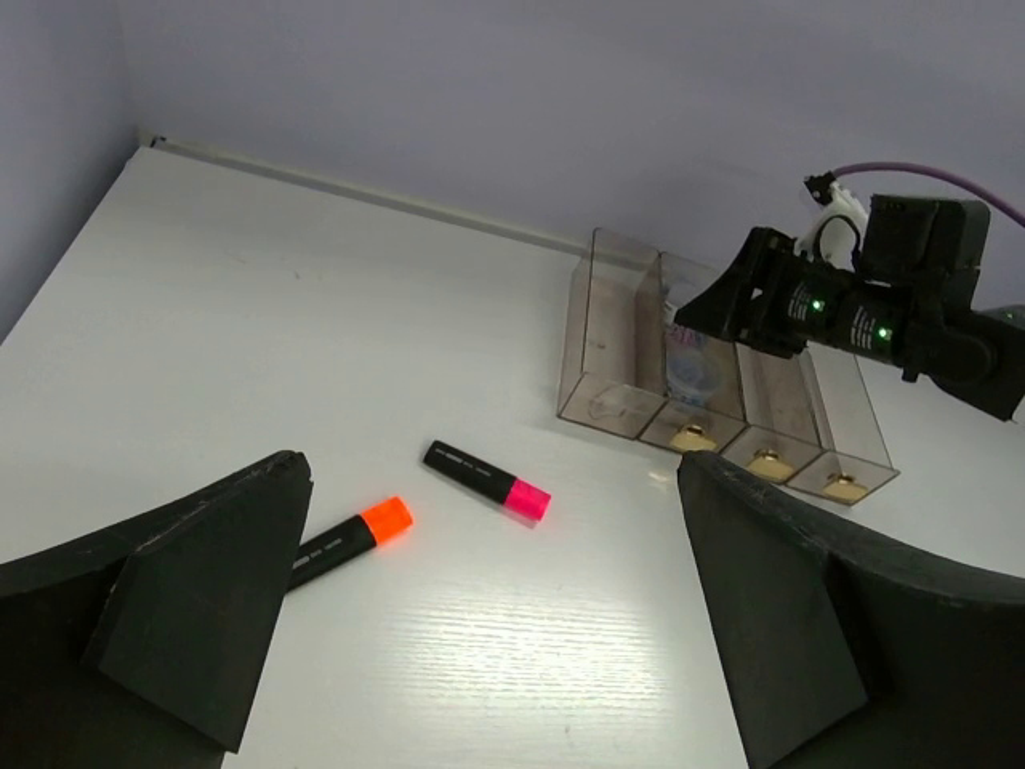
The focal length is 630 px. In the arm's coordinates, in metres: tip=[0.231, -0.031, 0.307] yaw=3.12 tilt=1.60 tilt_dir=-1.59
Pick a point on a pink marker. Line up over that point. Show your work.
Pink marker: pixel (489, 478)
Where the gripper would land: (358, 742)
Gap right in the image ≈ 0.071 m
Gap up in the image ≈ 0.186 m
Image right, in the arm's axes = (cos(yaw), sin(yaw)) = (cos(3.12), sin(3.12)) = (-1.000, 0.022)
Image up, in the arm's axes = (-sin(yaw), cos(yaw)) = (-0.022, -1.000)
Move = gap right × image right + gap up × image up = 0.071 × (-1.000, 0.022) + 0.186 × (-0.022, -1.000) = (-0.075, -0.184) m
Goal = tip + move = (0.231, -0.031) + (-0.075, -0.184) = (0.156, -0.215) m
Distance to move = √((-0.075)² + (-0.184)²) = 0.199 m
Lined up already (within 0.02 m)? 0.199 ≥ 0.02, so no
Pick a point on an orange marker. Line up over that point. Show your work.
Orange marker: pixel (349, 540)
Where the gripper would land: (358, 742)
Gap right in the image ≈ -0.026 m
Gap up in the image ≈ 0.117 m
Image right, in the arm's axes = (cos(yaw), sin(yaw)) = (cos(3.12), sin(3.12)) = (-1.000, 0.022)
Image up, in the arm's axes = (-sin(yaw), cos(yaw)) = (-0.022, -1.000)
Move = gap right × image right + gap up × image up = -0.026 × (-1.000, 0.022) + 0.117 × (-0.022, -1.000) = (0.023, -0.118) m
Goal = tip + move = (0.231, -0.031) + (0.023, -0.118) = (0.254, -0.149) m
Distance to move = √(0.023² + (-0.118)²) = 0.120 m
Lined up already (within 0.02 m)? 0.120 ≥ 0.02, so no
